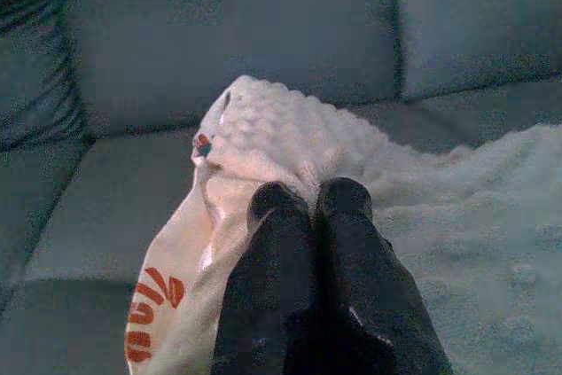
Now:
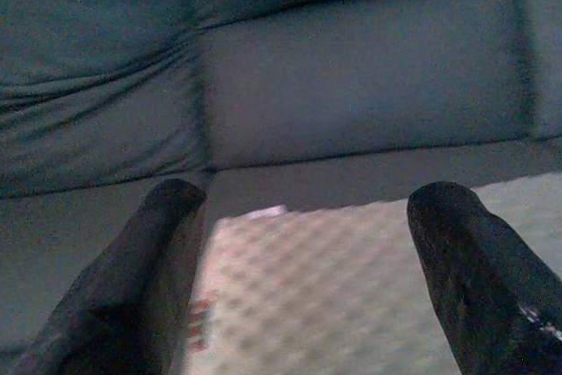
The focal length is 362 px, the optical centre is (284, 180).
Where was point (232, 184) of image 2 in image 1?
[109, 153]
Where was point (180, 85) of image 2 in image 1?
[40, 43]
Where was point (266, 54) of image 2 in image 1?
[139, 10]
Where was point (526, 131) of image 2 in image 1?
[397, 93]
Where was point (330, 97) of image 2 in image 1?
[210, 59]
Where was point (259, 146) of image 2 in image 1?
[138, 111]
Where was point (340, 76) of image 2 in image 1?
[220, 37]
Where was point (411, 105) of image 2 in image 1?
[292, 68]
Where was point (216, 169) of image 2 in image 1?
[94, 138]
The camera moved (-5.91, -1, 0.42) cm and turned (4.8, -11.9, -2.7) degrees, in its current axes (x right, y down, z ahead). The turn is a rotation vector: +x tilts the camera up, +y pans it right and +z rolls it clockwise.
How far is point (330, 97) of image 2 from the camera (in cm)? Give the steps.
Same point in image 1: (210, 59)
Lens distortion: small
With the camera's turn undone = (210, 59) rotated by (-4.8, 11.9, 2.7) degrees = (292, 92)
Disparity in x = 292 − 330 = -38 px
Pixels from centre = 292 − 284 = 8 px
Depth = (focal length × move right − pixels from centre × move ahead) ÷ disparity = (362 × (-5.91) − 8 × 0.42) ÷ (-38) = (-2139.42 − 3.36) ÷ (-38) = -2142.78 ÷ (-38) = 56.4 cm
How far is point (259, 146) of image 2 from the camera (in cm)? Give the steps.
Same point in image 1: (138, 111)
Lens distortion: small
With the camera's turn undone = (138, 111) rotated by (-4.8, 11.9, 2.7) degrees = (223, 141)
Disparity in x = 223 − 259 = -36 px
Pixels from centre = 223 − 284 = -61 px
Depth = (focal length × move right − pixels from centre × move ahead) ÷ disparity = (362 × (-5.91) − (-61) × 0.42) ÷ (-36) = (-2139.42 − (-25.62)) ÷ (-36) = -2113.8 ÷ (-36) = 58.7 cm
